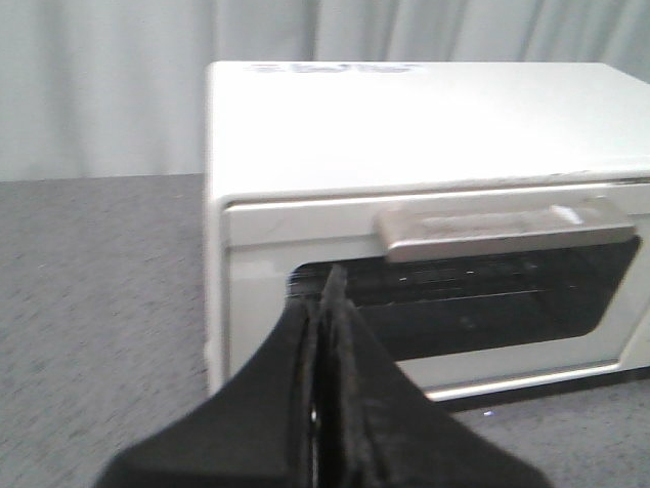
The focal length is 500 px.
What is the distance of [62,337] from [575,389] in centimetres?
41.7

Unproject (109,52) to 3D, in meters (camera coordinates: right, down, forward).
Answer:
(-0.241, -0.214, 0.557)

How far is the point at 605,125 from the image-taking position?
0.329 meters

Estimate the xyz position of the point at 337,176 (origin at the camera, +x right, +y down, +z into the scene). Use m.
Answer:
(0.006, -0.033, 0.246)

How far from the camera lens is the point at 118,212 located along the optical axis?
57.7 cm

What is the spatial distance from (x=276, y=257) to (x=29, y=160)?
0.489 metres

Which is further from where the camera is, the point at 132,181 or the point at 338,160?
the point at 132,181

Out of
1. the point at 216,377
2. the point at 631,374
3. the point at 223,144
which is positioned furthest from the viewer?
the point at 631,374

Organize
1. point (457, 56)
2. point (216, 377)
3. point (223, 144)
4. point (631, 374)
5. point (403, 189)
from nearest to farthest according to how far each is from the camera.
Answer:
point (403, 189) < point (223, 144) < point (216, 377) < point (631, 374) < point (457, 56)

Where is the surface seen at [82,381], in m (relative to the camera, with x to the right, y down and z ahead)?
(-0.183, 0.104, 0.387)

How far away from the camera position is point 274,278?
27.1 cm

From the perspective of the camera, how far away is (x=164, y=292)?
0.472 m

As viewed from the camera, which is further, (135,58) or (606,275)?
(135,58)

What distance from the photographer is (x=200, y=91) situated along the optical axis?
604 mm

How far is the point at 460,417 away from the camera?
1.248 ft

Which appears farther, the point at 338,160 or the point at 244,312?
the point at 244,312

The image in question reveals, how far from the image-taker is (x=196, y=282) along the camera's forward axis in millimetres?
487

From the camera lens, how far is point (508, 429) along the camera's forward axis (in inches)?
14.75

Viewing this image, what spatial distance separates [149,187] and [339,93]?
0.360 metres

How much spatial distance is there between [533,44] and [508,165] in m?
0.448

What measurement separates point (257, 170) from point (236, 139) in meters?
0.040

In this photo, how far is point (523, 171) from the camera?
268 millimetres

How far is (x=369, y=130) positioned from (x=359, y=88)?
0.082 meters
